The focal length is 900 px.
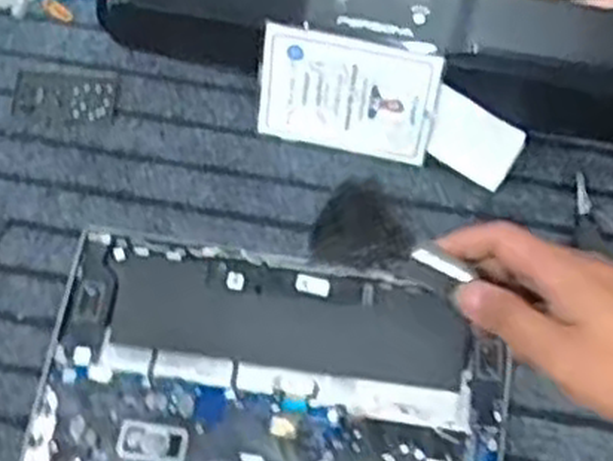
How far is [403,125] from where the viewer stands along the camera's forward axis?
681mm

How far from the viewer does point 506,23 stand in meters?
0.664

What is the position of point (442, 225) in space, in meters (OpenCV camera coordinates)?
(0.106, -0.004, 0.694)

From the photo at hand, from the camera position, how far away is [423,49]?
2.122 feet

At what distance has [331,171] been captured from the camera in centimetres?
69.9

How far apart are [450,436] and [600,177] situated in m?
0.233

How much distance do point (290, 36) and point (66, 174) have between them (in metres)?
0.206

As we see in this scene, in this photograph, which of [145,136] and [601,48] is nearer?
[601,48]

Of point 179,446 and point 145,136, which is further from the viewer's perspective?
point 145,136

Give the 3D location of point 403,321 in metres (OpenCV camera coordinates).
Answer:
(0.071, 0.067, 0.652)

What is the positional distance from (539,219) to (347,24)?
20.7cm

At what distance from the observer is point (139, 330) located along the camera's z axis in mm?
657

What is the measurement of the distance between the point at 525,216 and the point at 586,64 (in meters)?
0.123

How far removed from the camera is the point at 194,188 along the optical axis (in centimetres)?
70.2

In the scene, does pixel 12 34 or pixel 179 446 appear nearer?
pixel 179 446

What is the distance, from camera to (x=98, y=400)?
0.638 m

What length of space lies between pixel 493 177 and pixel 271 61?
0.189 metres

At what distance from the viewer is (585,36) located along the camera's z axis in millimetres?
644

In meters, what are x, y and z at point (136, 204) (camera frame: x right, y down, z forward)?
(-0.130, -0.020, 0.698)

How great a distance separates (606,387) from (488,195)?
0.298 m

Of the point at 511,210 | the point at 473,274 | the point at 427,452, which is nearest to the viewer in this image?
the point at 473,274

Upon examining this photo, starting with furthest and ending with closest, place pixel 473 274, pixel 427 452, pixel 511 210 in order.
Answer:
pixel 511 210
pixel 427 452
pixel 473 274

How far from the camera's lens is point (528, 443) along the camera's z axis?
0.627m
